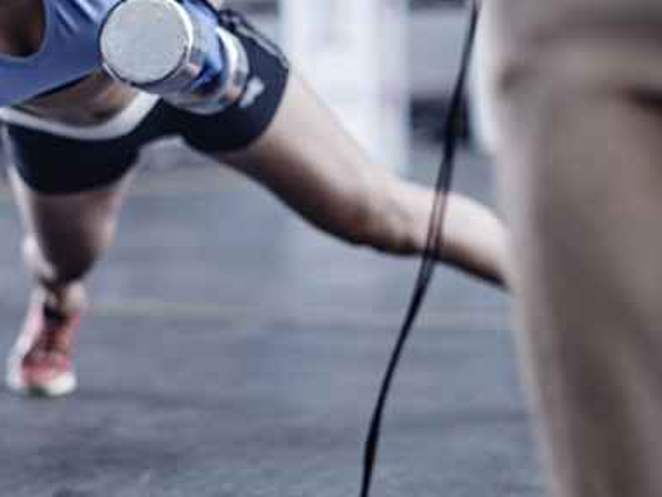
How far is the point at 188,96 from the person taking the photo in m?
1.67

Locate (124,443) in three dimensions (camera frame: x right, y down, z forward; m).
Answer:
(-0.29, 0.28, 2.12)

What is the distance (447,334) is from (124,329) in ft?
2.17

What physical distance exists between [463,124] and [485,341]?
5815 mm

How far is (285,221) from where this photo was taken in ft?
17.1

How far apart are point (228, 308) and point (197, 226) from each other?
1757 millimetres

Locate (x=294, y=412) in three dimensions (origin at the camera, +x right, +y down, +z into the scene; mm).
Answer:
(-56, 252, 2325)

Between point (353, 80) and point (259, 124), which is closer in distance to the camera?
point (259, 124)

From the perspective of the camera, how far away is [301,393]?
246 cm

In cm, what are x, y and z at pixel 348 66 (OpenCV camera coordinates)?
(8, -88, 734)

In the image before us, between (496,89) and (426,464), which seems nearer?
(496,89)

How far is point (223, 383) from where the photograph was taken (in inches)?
100

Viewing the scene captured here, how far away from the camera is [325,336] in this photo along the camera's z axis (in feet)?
9.84

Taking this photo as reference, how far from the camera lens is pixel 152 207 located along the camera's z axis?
18.7ft

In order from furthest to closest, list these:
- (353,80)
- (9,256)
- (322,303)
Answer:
1. (353,80)
2. (9,256)
3. (322,303)

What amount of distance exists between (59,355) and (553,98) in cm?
191

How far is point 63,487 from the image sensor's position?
1876 mm

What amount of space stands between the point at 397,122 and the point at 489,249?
5.55 m

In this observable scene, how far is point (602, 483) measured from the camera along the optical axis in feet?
2.38

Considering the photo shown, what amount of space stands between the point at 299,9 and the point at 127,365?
15.5 ft

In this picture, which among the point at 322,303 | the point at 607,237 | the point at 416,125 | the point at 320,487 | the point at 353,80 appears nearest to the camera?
the point at 607,237

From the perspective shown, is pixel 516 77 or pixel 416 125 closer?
pixel 516 77

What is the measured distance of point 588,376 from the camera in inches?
28.0
